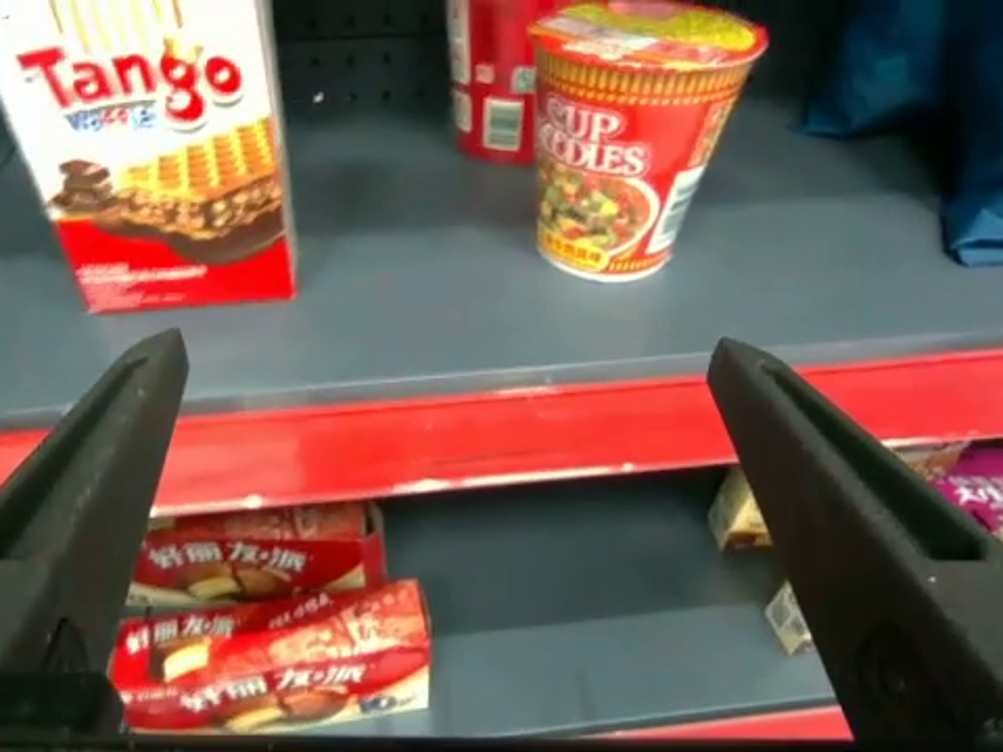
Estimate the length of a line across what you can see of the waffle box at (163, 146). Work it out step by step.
True size ≈ 10.1 cm
Edges: (24, 157), (281, 138)
Size in pixels = √((281 - 24)² + (157 - 138)²) = 258 px
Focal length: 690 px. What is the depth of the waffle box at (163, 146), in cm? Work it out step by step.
Depth = focal length × true size / size in pixels = 690 × 10.1 / 258 = 27.0 cm
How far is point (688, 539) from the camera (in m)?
0.723
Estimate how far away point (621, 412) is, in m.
0.287
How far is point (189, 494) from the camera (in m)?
0.281
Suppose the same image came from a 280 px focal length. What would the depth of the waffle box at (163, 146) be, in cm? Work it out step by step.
Depth = focal length × true size / size in pixels = 280 × 10.1 / 258 = 11.0 cm
